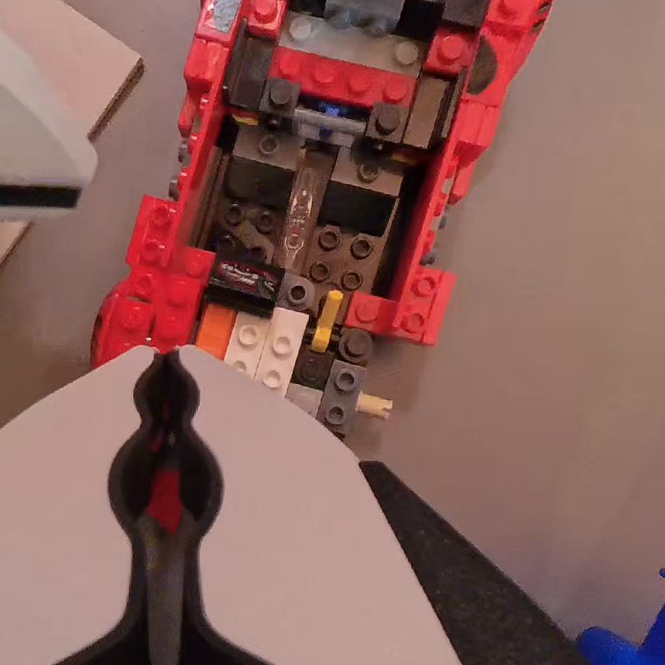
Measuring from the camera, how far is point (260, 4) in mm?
151

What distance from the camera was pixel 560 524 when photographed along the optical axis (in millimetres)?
173

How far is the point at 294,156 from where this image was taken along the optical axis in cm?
16.2

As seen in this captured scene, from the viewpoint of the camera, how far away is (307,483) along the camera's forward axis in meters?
0.091

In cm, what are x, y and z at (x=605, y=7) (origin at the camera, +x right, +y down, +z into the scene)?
(6.0, -7.5, 18.6)

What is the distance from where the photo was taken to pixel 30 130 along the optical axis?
0.333 ft

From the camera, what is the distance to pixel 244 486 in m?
0.088

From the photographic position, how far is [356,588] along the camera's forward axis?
0.076m

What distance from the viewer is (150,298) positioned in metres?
0.144

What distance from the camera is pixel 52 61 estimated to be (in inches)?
6.54
